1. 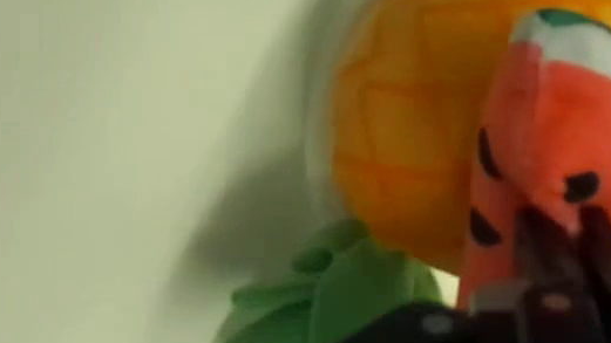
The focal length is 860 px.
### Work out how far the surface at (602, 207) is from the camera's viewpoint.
~15.6 centimetres

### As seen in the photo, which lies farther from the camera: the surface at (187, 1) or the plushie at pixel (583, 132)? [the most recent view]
The surface at (187, 1)

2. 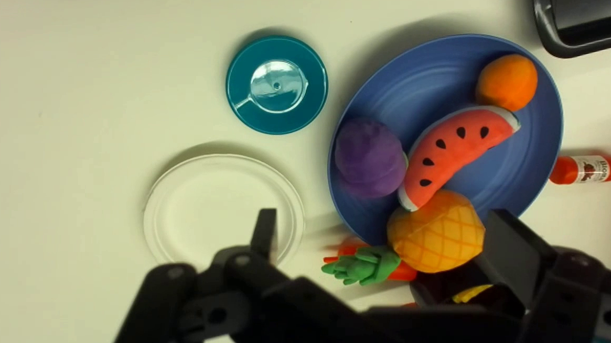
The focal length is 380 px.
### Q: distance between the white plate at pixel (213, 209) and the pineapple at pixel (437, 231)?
~24.6 centimetres

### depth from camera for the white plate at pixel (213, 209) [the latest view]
~43.7 centimetres

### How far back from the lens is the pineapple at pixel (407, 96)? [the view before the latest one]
~19.6 centimetres

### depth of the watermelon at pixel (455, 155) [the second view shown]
~38.3 centimetres

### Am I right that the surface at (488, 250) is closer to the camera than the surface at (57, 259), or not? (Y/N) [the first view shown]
Y

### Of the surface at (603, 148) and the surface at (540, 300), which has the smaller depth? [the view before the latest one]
The surface at (540, 300)

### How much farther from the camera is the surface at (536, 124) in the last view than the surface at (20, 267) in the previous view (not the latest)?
14.3 centimetres

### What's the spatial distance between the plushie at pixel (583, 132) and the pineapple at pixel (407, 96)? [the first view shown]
~4.8 centimetres

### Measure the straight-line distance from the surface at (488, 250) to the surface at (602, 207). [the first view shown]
~2.4 centimetres

